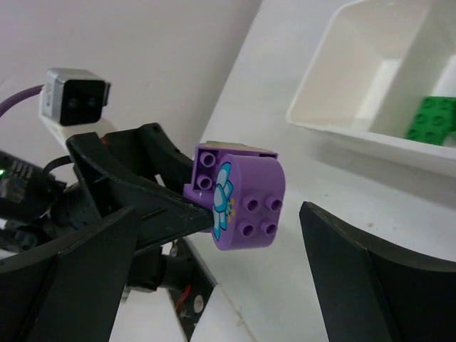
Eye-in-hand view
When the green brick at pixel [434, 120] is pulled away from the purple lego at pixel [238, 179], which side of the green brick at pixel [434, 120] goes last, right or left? left
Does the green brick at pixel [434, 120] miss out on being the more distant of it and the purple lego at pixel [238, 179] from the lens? no
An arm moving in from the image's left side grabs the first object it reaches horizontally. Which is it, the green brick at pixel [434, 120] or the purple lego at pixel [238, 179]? the purple lego
